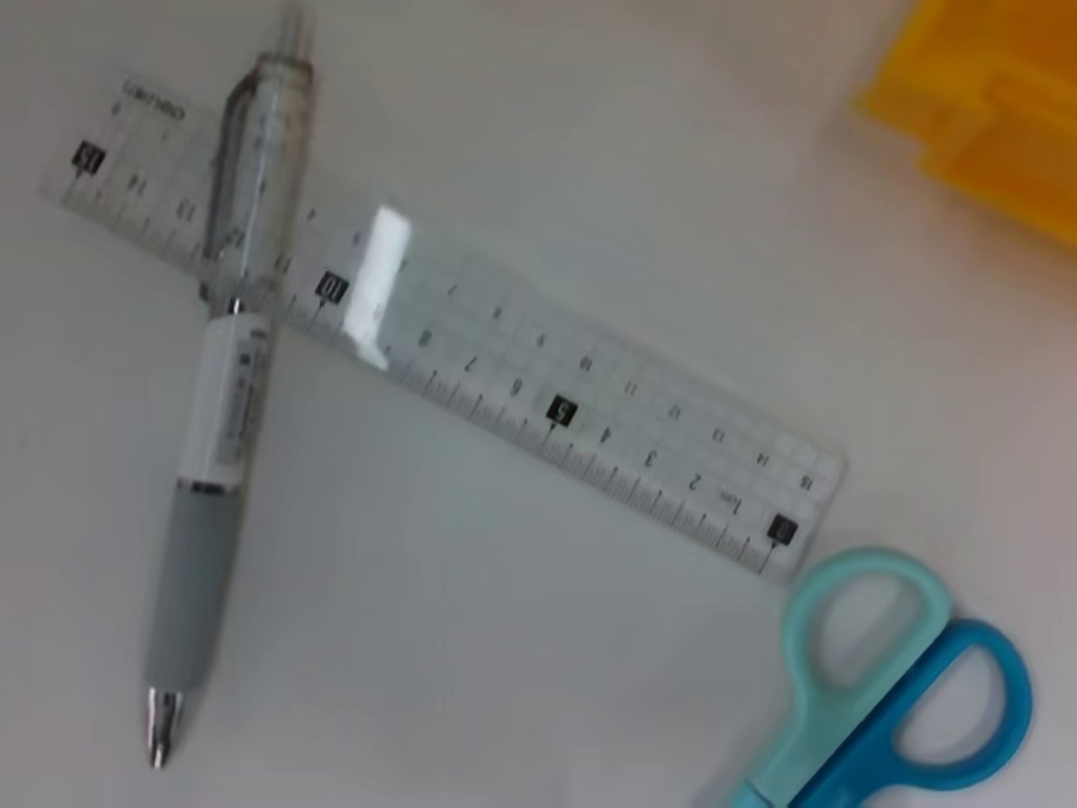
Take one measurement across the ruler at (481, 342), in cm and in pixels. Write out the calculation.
True size ≈ 16.7 cm
Endpoints: (73, 129), (820, 519)
Apparent size = √((820 - 73)² + (519 - 129)²) = 843 px
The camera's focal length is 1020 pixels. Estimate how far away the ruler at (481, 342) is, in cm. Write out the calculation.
Distance = focal length · true size / apparent size = 1020 · 16.7 / 843 = 20.2 cm
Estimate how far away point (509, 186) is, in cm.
20.4
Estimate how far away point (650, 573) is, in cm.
20.2
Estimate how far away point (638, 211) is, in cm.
20.4
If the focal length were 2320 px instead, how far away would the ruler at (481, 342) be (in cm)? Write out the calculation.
Distance = focal length · true size / apparent size = 2320 · 16.7 / 843 = 46.0 cm
